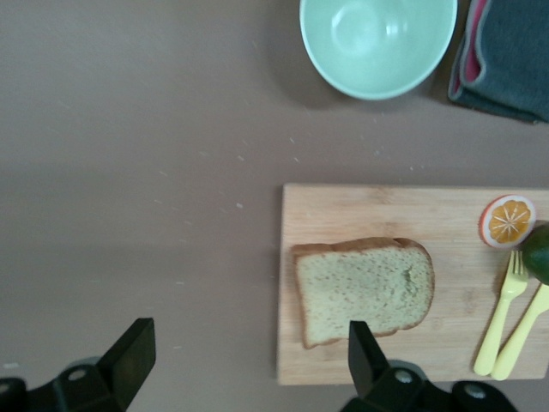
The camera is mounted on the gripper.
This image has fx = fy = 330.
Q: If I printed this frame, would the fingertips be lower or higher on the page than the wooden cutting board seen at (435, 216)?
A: lower
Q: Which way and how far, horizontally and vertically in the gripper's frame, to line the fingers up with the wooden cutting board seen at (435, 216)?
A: right 17.5 cm, then up 3.0 cm
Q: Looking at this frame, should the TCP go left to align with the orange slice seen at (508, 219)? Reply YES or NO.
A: NO
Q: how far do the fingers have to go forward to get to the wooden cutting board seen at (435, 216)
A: approx. 17.8 cm
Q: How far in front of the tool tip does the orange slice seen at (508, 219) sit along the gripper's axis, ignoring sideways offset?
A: approx. 17.7 cm
